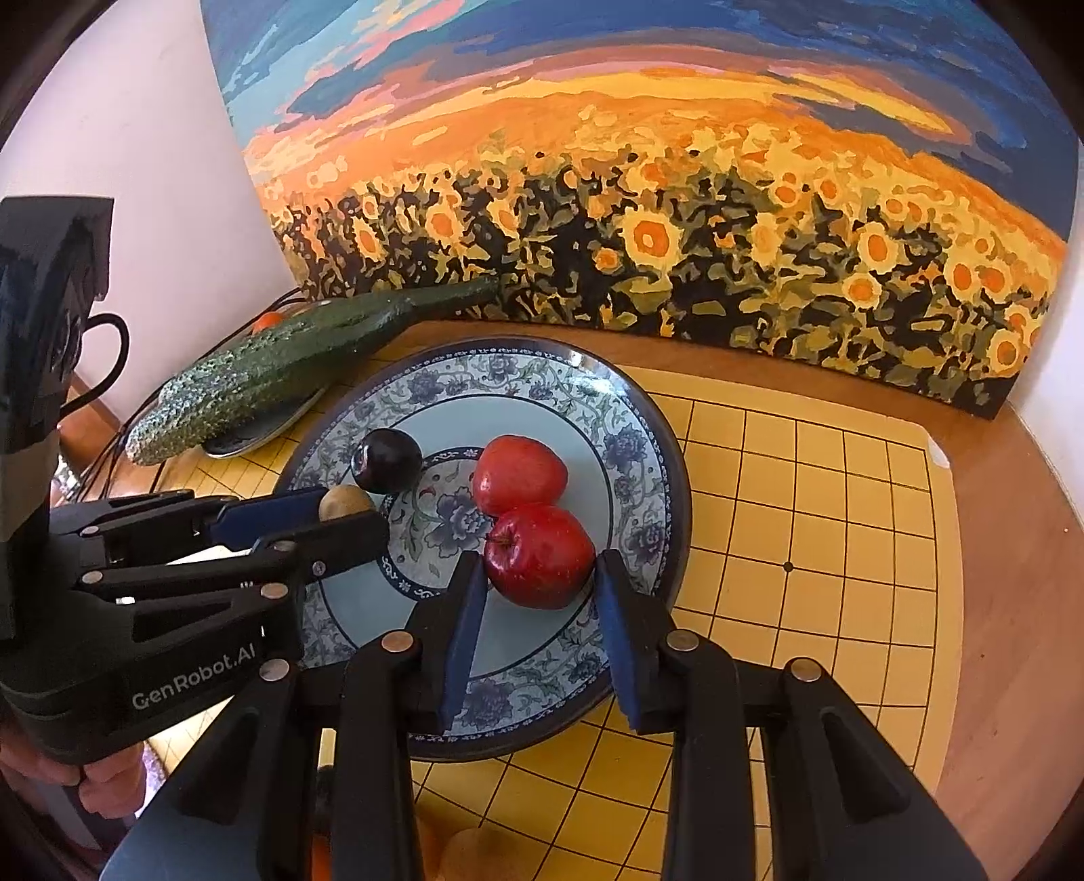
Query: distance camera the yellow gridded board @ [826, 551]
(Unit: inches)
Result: 4.8 in
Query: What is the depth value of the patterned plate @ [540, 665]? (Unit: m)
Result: 0.116 m
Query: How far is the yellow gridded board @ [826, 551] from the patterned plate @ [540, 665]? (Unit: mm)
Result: 107 mm
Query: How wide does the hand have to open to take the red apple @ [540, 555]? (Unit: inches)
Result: 1.1 in
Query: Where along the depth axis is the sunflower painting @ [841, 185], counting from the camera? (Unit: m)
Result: 0.105 m
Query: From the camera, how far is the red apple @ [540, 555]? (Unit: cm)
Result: 10.5 cm
